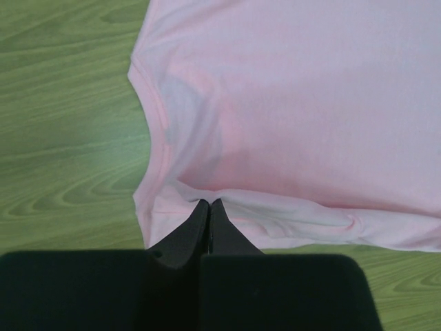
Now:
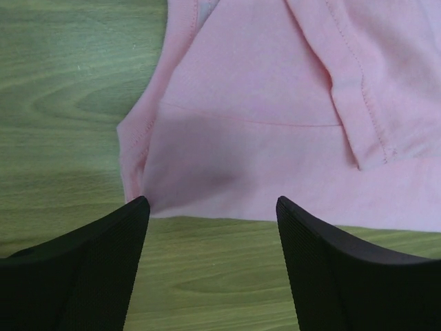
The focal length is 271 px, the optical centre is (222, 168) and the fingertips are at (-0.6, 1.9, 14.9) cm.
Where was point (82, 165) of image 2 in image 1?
[117, 219]
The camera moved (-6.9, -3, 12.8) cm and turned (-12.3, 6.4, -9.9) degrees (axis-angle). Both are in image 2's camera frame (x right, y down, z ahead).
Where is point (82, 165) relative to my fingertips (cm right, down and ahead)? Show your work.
In image 1: (117, 219)
Lens distortion: small
Corrected for the turn = (117, 219) rotated by (12.3, -6.4, 9.9) degrees = (79, 139)
Disparity in y = 139 - 165 = -26 px
Pixels from centre = 139 - 168 = -29 px
Depth = (focal length * move down - pixels from centre * move ahead) / disparity = (271 * (-3) - (-29) * 12.8) / (-26) = (-813 - (-371.2)) / (-26) = -441.8 / (-26) = 17.0 cm
Right of the camera = (x - centre x) * depth / focal length = (82 - 222) * 17.0 / 271 = -8.8 cm
Down from the camera = (y - centre y) * depth / focal length = (165 - 168) * 17.0 / 271 = -0.2 cm
Offset = (right, down, depth) - fingertips = (-8.8, -0.2, 17.0) - (-0.6, 1.9, 14.9) = (-8.2, -2.1, 2.1) cm
Between the fingers? no
